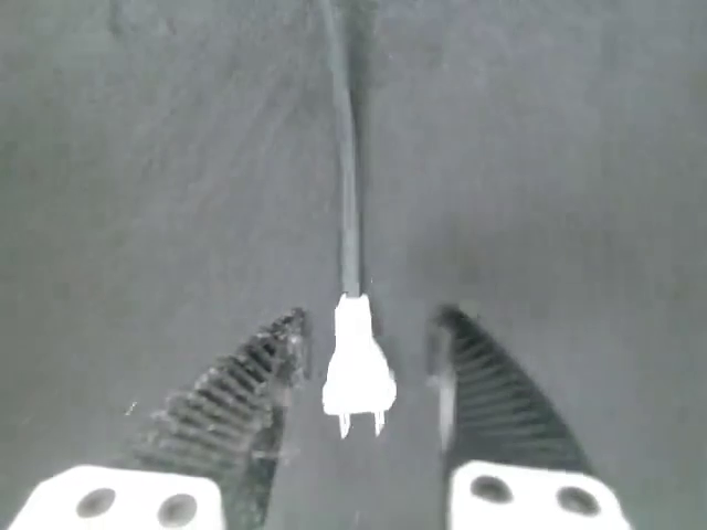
The spot at (655, 166) appears at a camera distance of 146 millimeters.
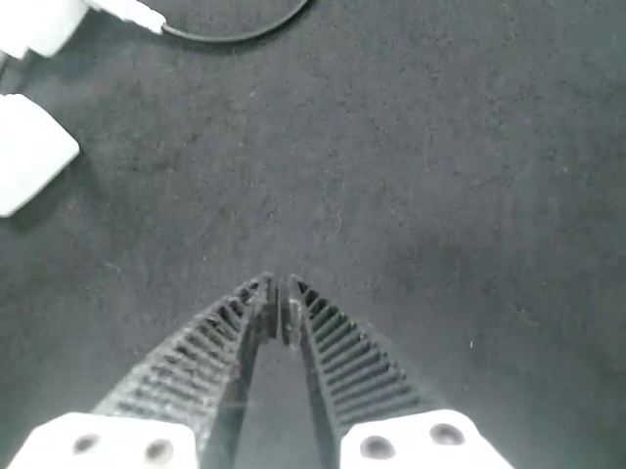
The counter seen at (440, 148) appears at a camera distance of 208 millimeters.
